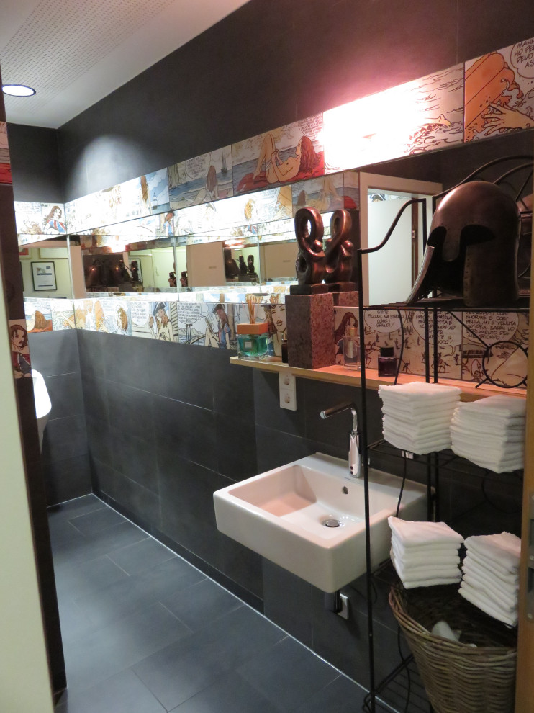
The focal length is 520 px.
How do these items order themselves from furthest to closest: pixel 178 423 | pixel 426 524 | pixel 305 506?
pixel 178 423
pixel 305 506
pixel 426 524

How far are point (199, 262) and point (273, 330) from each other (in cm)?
72

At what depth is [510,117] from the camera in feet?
4.57

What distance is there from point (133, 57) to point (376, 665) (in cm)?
299

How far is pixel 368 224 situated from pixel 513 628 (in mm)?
1269

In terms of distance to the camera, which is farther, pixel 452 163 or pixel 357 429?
pixel 357 429

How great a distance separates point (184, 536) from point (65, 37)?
2654 mm

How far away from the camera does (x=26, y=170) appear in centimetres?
372

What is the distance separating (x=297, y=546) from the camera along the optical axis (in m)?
1.54

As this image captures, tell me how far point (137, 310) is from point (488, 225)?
2.45m

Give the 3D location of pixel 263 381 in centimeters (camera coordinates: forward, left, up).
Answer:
(232, 1, -11)

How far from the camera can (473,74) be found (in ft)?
4.78

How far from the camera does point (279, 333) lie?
86.7 inches

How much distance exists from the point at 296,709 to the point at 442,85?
2.22m

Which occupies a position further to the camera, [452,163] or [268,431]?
[268,431]

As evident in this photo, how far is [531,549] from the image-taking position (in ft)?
3.28

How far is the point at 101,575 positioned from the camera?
296cm

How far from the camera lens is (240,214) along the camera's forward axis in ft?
7.87

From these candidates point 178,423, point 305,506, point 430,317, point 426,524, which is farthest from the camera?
point 178,423

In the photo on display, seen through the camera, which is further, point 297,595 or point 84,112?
point 84,112

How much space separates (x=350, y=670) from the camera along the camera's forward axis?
209 cm

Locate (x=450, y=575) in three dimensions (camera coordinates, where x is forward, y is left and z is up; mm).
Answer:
(1347, -475, -564)

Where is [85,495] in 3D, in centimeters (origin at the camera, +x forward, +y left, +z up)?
(406, 141, -108)
